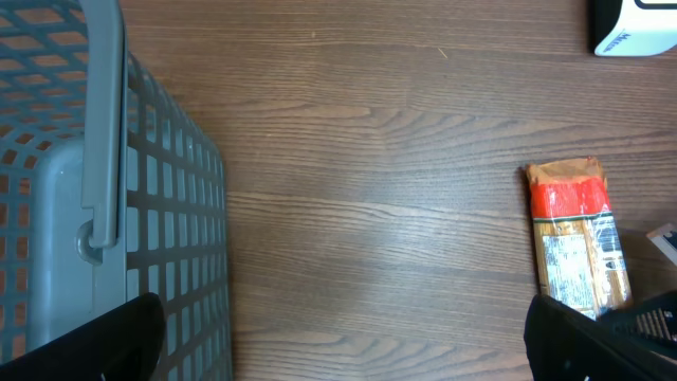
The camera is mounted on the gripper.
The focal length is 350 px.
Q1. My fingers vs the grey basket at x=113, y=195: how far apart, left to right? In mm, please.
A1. left: 109 millimetres

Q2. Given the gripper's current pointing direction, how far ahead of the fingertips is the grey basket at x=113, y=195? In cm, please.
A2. 7.6 centimetres

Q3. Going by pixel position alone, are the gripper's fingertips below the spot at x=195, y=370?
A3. no

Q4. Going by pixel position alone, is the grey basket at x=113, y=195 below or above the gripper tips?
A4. above

